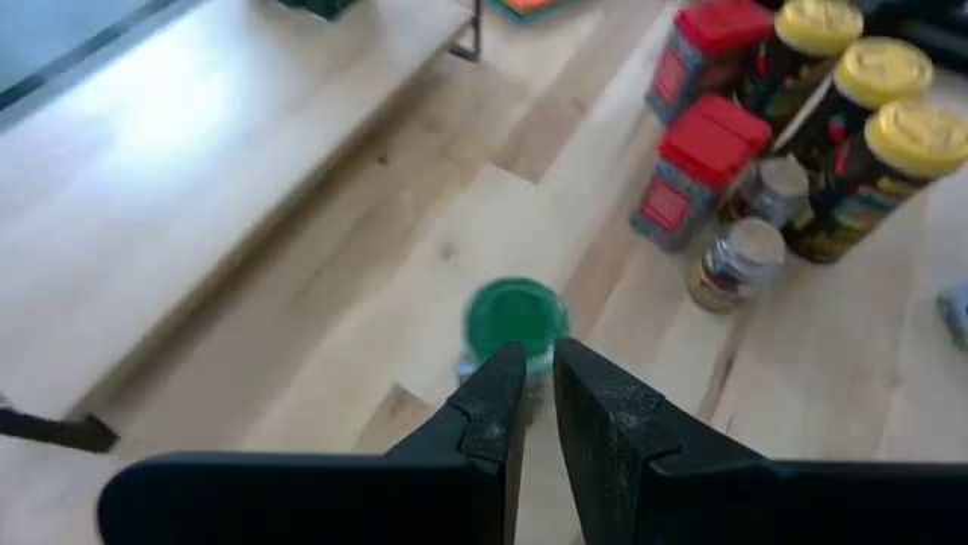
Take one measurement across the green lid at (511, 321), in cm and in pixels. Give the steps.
True span ≈ 4.3 cm
Opposite edges: (466, 312), (568, 333)
Apparent span = √((568 − 466)² + (333 − 312)²) = 104 px
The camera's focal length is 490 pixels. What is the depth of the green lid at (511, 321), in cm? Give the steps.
Distance = focal length × true span ÷ apparent span = 490 × 4.3 ÷ 104 = 20.3 cm
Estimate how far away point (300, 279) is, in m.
0.331
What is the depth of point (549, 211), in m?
0.365
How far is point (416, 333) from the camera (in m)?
0.315
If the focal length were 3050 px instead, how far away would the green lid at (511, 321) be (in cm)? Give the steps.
Distance = focal length × true span ÷ apparent span = 3050 × 4.3 ÷ 104 = 126.1 cm
